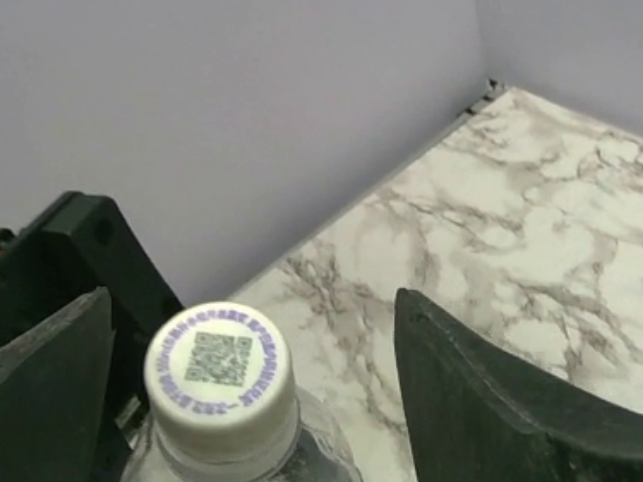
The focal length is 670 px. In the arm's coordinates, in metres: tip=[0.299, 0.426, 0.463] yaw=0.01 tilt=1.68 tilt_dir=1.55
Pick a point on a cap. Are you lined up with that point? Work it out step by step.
Cap: pixel (220, 378)
Where the gripper would land, going straight down: below the picture
Gap right in the picture ≈ -0.003 m
Gap up in the picture ≈ -0.021 m (measured parallel to the ground, though from here the point appears above the landing spot)
Picture right, in the arm's axes = (cos(yaw), sin(yaw)) = (cos(0.01), sin(0.01)) = (1.000, 0.010)
Picture up, in the arm's axes = (-sin(yaw), cos(yaw)) = (-0.010, 1.000)
Move = gap right × picture right + gap up × picture up = -0.003 × (1.000, 0.010) + (-0.021) × (-0.010, 1.000) = (-0.003, -0.021) m
New position = tip + move = (0.299, 0.426) + (-0.003, -0.021) = (0.296, 0.405) m
Distance to move = √((-0.003)² + (-0.021)²) = 0.021 m
Lined up (within 0.02 m)? 0.021 ≥ 0.02, so no
